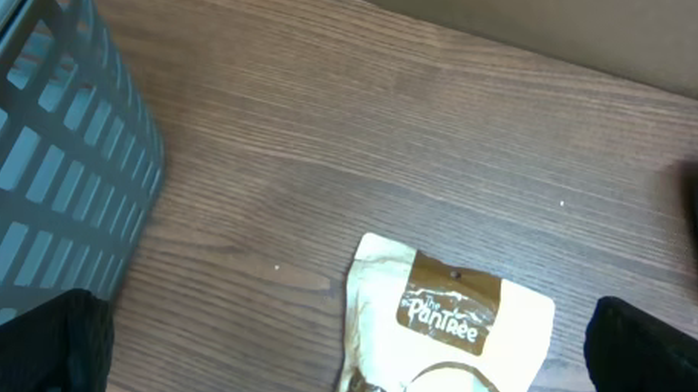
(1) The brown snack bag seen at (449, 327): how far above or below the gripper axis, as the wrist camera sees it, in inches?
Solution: Down by 8.0 inches
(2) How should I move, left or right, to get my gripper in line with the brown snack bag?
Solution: Right
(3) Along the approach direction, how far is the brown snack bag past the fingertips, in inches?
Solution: 7.5 inches
